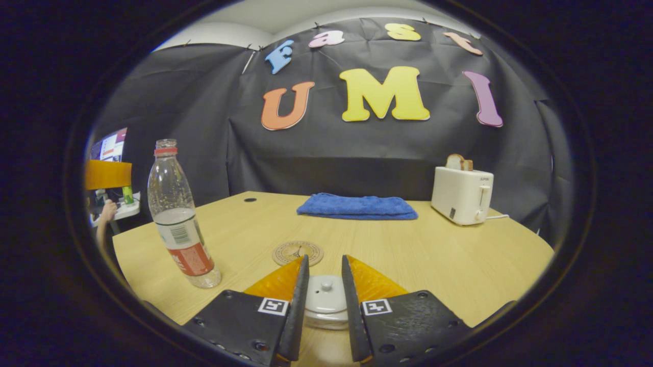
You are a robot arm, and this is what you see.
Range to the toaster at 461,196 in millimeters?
310

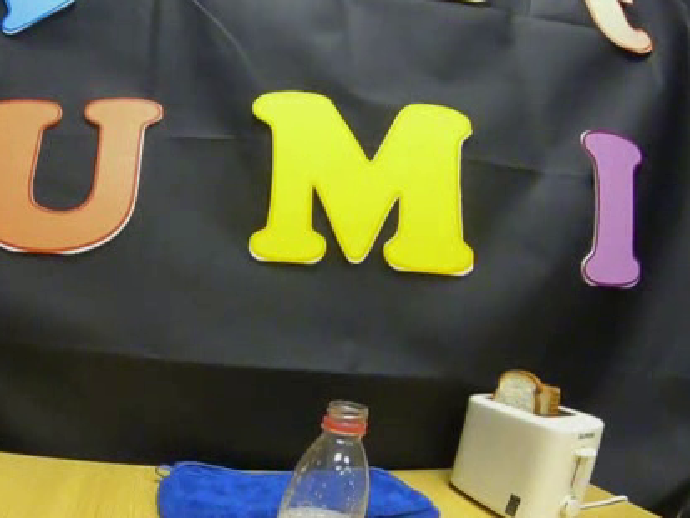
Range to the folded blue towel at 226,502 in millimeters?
520

